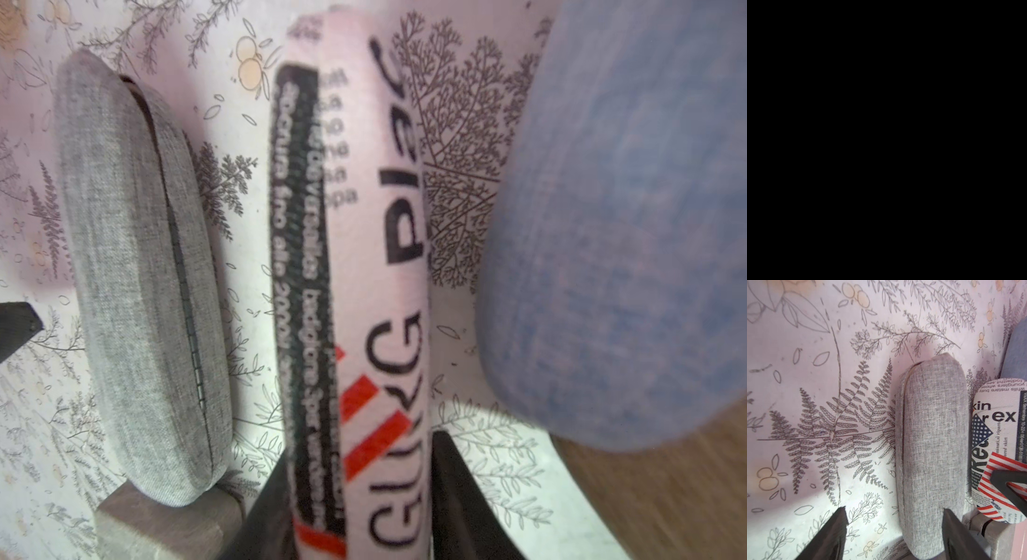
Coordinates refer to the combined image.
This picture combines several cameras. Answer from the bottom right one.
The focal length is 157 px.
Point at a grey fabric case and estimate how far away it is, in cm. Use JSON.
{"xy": [932, 449], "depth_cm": 12.0}
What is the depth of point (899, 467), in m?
0.129
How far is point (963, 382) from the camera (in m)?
0.123
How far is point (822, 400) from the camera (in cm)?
10.2
